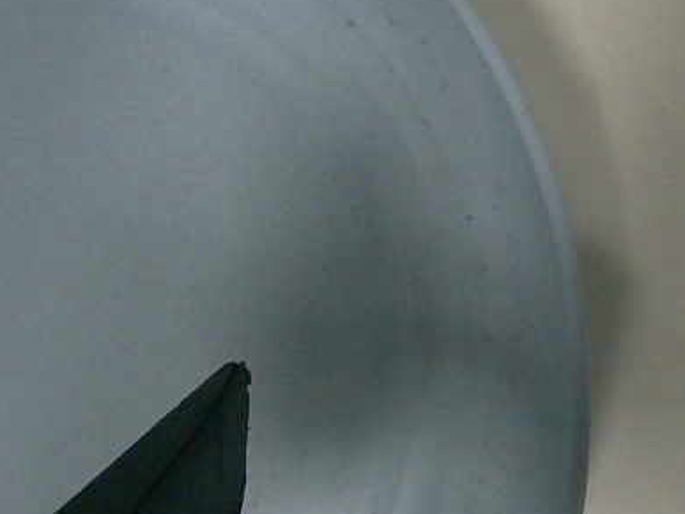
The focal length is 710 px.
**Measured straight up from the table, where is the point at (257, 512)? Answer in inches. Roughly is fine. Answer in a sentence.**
Its height is 0 inches.

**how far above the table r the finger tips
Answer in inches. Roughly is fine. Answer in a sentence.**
The drop is 1 inch.

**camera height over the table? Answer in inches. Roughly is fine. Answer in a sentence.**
It's 5 inches up.

